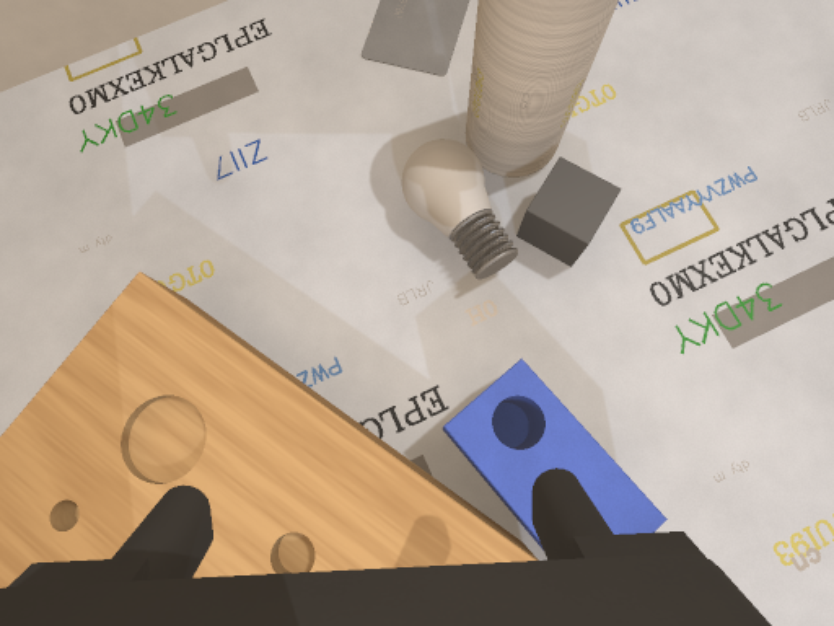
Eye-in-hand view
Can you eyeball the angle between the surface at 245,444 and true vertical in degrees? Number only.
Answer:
90
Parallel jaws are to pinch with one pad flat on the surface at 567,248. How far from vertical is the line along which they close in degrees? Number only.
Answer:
90
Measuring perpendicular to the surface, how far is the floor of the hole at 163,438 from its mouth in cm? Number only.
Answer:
0.6
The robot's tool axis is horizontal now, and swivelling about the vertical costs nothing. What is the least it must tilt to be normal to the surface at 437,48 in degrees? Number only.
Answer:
90
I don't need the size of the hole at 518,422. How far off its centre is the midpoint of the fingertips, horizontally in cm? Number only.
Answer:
5.7
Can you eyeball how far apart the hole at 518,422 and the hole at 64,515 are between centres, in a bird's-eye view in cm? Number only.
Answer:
19.1
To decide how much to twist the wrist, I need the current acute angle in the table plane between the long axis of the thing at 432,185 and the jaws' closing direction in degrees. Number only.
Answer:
62
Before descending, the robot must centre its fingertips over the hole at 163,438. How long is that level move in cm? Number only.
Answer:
10.0
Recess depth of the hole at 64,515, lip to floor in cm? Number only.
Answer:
1.6
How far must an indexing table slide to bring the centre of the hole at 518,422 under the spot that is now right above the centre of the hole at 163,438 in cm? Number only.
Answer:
15.0
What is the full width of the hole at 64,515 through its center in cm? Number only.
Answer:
1.2
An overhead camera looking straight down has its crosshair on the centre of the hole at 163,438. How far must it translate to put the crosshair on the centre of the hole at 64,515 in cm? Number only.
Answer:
4.9
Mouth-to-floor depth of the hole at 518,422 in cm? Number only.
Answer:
4.0
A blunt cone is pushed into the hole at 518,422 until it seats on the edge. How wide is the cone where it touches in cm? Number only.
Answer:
2.2
